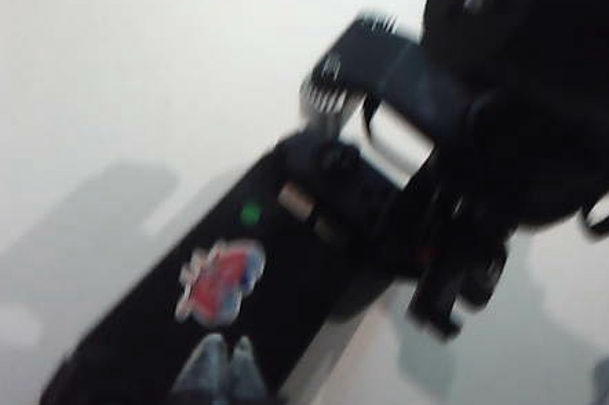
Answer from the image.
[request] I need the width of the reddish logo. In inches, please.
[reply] I'd estimate 1.4 in.
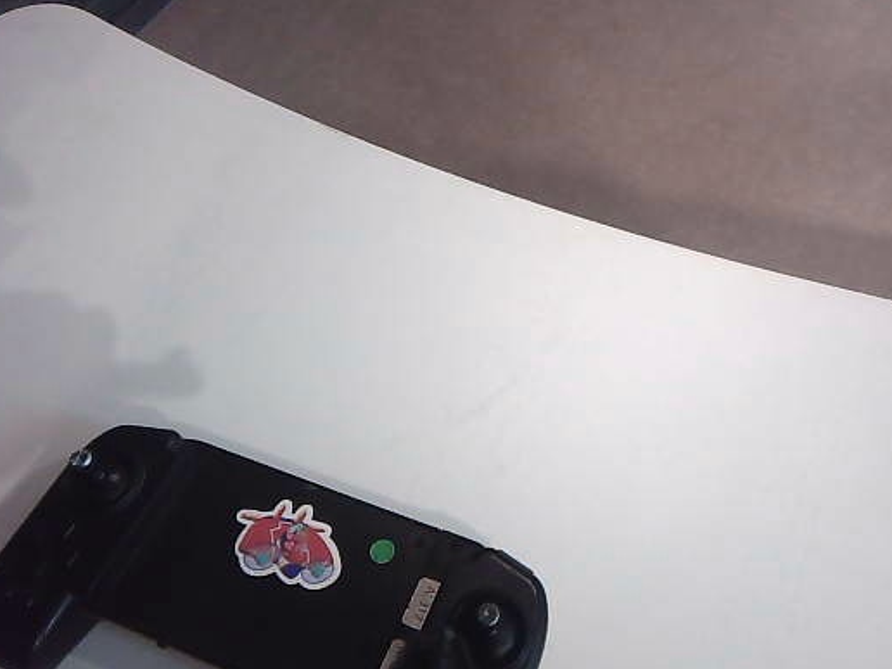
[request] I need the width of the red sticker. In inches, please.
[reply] I'd estimate 1.2 in.
